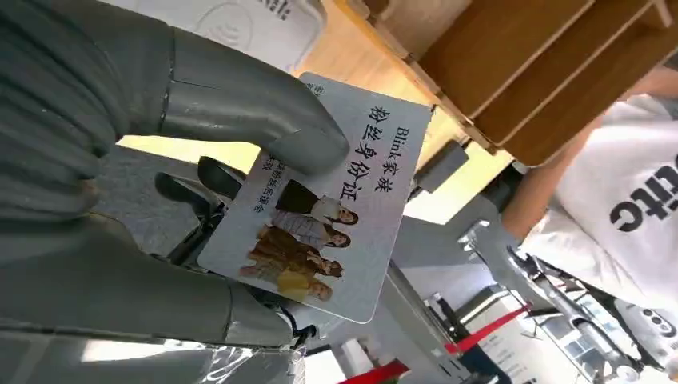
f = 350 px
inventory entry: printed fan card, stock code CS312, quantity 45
Query: camera to the organizer at pixel (552, 65) distance pls
In centimetres, please.
Result: The camera's distance to the organizer at pixel (552, 65) comes out to 18.5 cm.
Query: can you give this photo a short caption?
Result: robot gripper holding a printed card
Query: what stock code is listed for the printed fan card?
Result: the stock code listed is CS312.
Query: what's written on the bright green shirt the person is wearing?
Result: the shirt is actually white, and the dark letters in view look like "ritic".
Query: What's the range from the camera to the spot at (543, 62) (centimetres)?
Result: The spot at (543, 62) lies at roughly 18.9 cm from the camera.
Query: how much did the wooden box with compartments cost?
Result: can't tell from a photo
